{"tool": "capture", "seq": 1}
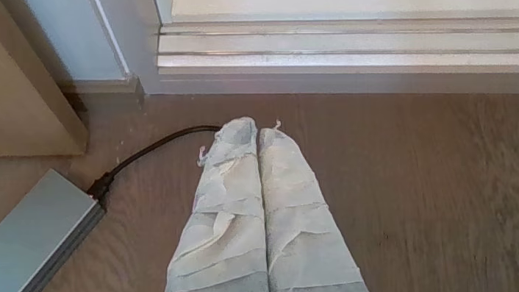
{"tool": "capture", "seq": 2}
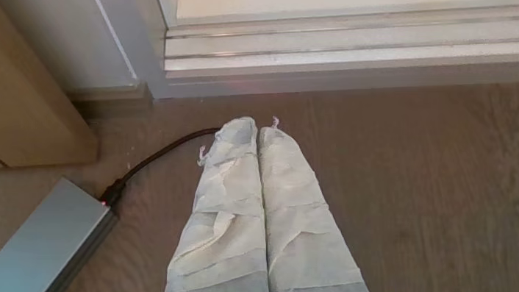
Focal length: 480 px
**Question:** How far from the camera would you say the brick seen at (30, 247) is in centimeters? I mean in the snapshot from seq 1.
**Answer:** Around 64.4cm

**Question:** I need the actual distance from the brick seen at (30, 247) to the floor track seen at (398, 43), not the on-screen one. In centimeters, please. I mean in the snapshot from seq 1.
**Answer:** Around 64.3cm

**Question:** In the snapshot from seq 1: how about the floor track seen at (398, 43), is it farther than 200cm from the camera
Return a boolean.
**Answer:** False

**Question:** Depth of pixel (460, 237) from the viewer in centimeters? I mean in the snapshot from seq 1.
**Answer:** Around 73.1cm

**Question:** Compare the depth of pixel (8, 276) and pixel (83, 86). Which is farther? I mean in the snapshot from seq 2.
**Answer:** Pixel (83, 86)

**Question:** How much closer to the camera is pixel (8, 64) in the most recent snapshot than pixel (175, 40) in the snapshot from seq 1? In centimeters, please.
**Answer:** 29.2cm

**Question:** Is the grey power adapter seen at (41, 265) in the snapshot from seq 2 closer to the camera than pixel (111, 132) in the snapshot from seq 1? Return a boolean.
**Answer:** True

